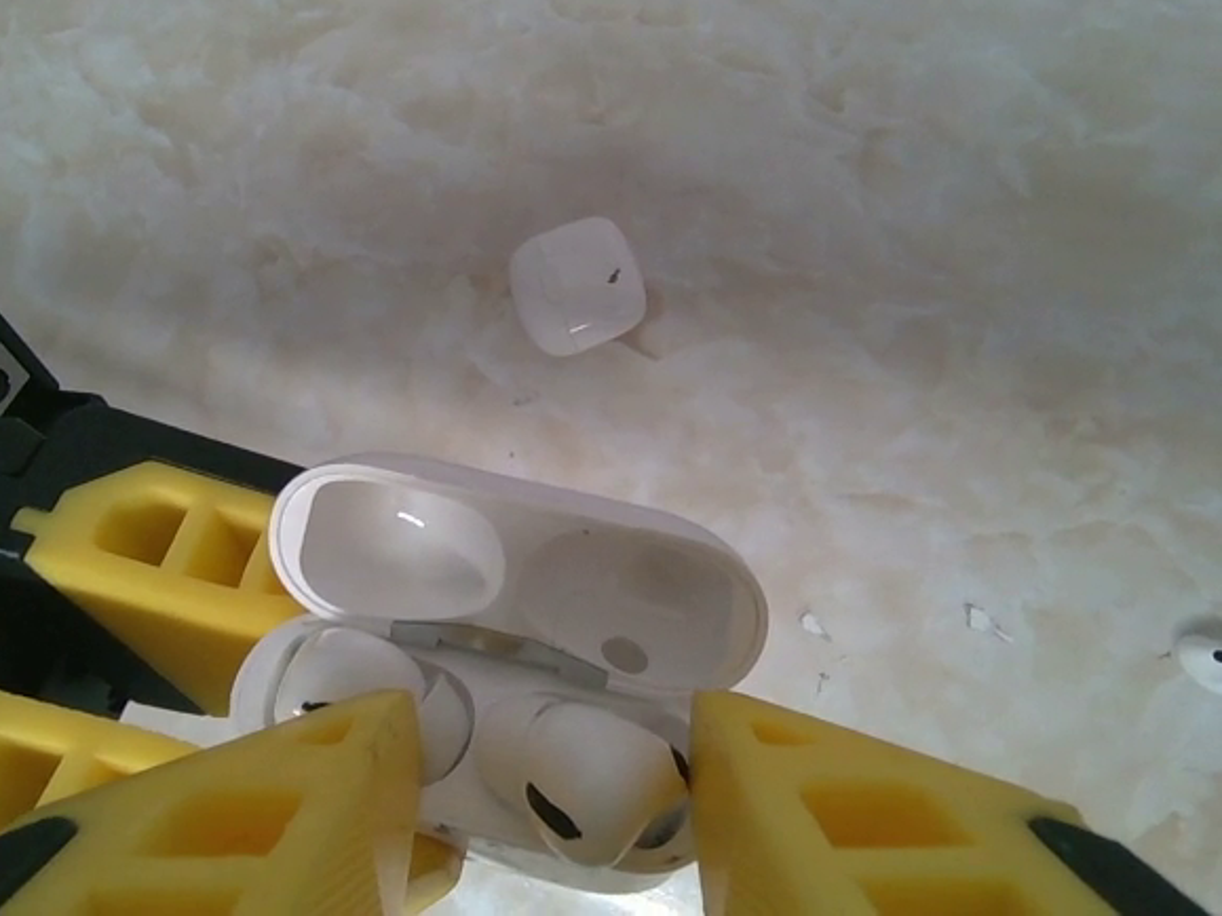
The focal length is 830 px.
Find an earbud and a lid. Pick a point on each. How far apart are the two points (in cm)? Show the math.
Earbud: pixel (596, 779), depth ≈ 9.2 cm
Lid: pixel (380, 537), depth ≈ 10.2 cm
Difference in the image plane ≈ 3.7 cm
Depth difference = 10.2 - 9.2 = 1.0 cm
Straight-line distance = √(difference in the image plane² + depth difference²) = √(3.7² + 1.0²) = 3.8 cm
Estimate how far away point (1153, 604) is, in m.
0.253
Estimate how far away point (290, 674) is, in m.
0.099
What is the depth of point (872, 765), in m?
0.072
